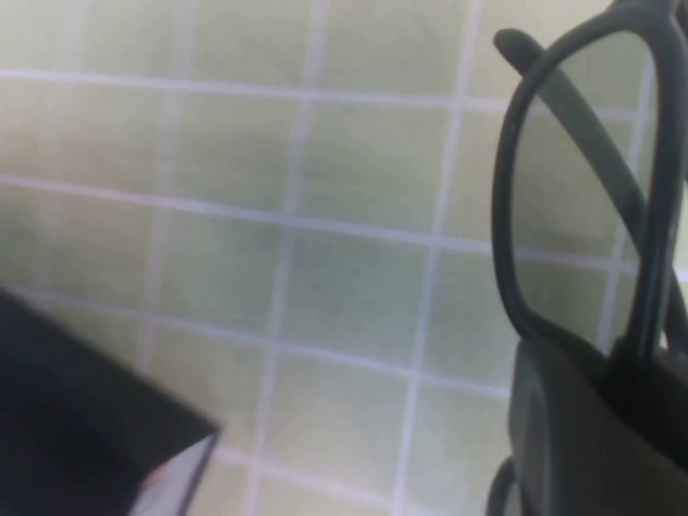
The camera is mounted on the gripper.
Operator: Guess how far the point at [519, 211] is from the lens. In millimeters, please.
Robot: Maybe 181 mm.
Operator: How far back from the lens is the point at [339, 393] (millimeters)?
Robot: I'd estimate 204 mm.
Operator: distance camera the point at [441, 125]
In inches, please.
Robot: Around 7.5 in.
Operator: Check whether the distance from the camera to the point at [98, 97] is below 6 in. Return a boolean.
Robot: False
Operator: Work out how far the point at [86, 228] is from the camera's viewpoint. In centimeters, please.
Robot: I'd say 23.3 cm.
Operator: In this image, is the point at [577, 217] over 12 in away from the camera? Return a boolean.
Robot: False
